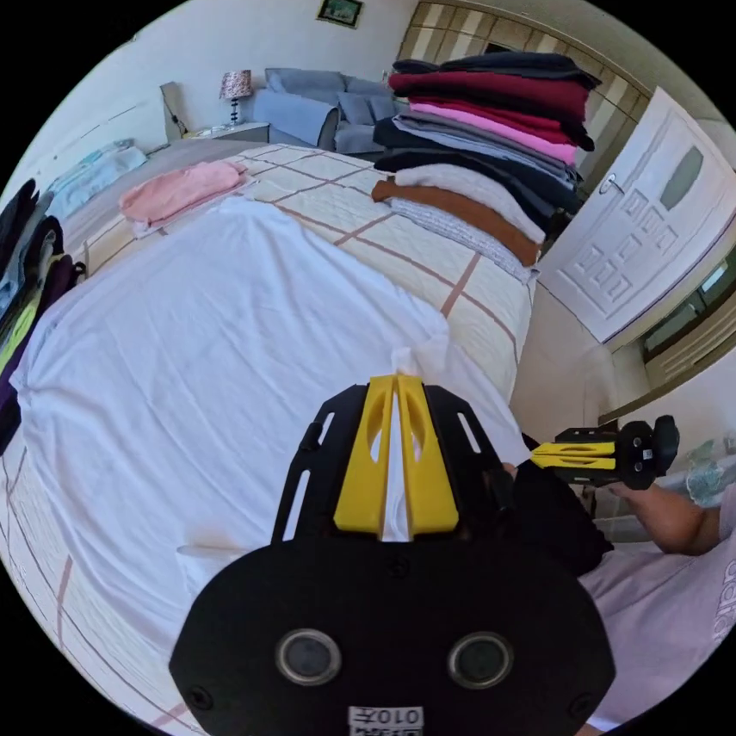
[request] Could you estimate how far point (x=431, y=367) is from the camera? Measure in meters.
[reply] 0.25 meters
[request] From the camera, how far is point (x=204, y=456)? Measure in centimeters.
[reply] 17 centimeters
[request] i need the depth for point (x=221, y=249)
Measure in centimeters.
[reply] 31 centimeters
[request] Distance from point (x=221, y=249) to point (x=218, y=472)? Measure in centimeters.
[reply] 32 centimeters
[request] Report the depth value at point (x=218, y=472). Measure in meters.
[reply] 0.17 meters
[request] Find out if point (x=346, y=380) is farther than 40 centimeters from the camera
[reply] No
